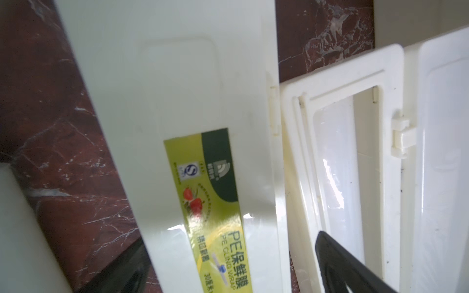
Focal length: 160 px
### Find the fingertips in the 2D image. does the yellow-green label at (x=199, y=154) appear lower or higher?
higher

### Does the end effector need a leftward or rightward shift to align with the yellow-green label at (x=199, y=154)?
left

